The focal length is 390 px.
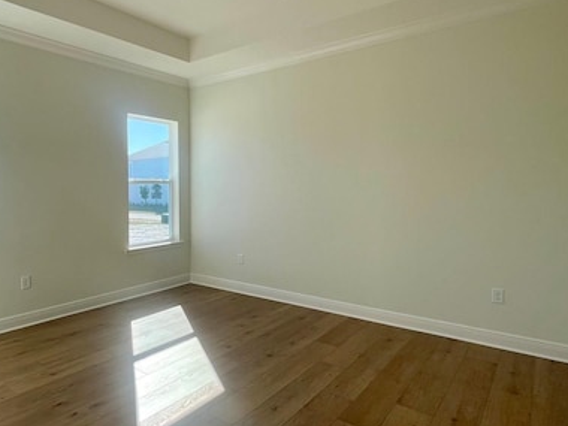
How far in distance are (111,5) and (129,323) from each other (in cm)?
298

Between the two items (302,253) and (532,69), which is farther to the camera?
(302,253)

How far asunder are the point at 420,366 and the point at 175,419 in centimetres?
182

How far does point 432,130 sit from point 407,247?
1.06 meters

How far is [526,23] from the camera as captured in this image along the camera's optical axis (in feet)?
10.8

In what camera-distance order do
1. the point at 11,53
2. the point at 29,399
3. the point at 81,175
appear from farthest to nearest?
the point at 81,175, the point at 11,53, the point at 29,399

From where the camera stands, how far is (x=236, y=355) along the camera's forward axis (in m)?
3.10

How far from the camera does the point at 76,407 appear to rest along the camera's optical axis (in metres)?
2.23

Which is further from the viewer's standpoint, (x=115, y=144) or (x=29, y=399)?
(x=115, y=144)

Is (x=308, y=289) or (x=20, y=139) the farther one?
(x=308, y=289)

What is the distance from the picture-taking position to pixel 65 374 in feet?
8.50

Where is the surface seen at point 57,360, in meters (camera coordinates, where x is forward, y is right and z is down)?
(2.78, -1.73, 1.12)

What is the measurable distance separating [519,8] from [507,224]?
5.48ft

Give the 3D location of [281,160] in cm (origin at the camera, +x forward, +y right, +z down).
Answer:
(450, -7, -60)

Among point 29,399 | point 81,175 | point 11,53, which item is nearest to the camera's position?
point 29,399

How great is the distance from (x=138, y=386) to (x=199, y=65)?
339cm

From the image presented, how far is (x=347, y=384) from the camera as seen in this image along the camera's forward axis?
2779mm

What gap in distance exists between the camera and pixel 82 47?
3.57 metres

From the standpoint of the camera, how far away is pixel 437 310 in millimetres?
3791

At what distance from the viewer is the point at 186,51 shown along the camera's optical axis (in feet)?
13.7

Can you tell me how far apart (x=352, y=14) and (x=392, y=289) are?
8.19ft

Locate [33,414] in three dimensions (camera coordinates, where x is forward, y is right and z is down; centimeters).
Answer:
(212, -146, 117)

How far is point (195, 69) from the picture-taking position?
4.51 m
